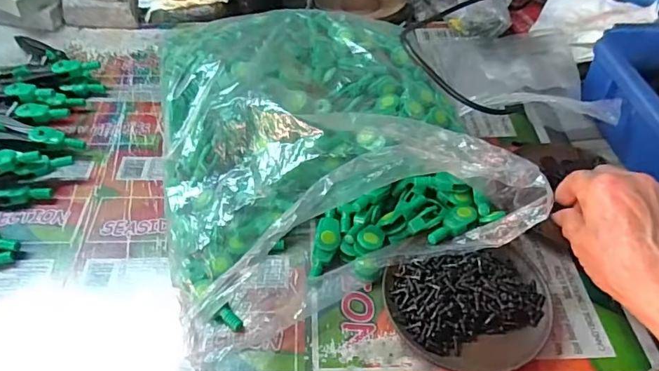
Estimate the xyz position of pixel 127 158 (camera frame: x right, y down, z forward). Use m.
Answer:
(-0.187, -0.025, 0.437)

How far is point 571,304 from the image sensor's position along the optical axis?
341 millimetres

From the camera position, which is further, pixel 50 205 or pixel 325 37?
pixel 325 37

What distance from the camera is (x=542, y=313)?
1.047ft

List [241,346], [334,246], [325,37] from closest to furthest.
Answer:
[241,346]
[334,246]
[325,37]

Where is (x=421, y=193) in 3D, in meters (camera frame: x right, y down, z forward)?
(0.076, 0.007, 0.387)

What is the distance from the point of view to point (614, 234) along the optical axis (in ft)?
0.964

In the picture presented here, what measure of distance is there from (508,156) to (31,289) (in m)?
0.357

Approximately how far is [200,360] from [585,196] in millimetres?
281

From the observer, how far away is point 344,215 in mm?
373

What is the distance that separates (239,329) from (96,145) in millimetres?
247

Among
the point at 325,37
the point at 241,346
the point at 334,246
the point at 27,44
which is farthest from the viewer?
the point at 27,44

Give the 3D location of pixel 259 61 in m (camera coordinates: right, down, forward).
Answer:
(-0.059, -0.105, 0.406)

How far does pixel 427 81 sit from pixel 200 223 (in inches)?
9.52

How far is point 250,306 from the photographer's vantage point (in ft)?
1.091

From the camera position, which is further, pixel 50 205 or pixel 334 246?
pixel 50 205

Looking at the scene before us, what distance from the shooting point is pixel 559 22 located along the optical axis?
23.44 inches

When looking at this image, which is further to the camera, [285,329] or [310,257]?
[310,257]

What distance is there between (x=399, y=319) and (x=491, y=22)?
0.410 metres

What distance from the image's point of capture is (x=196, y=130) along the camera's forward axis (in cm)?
37.8

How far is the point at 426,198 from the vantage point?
38.0 cm

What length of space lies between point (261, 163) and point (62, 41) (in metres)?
0.396

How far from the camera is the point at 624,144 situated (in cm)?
44.1
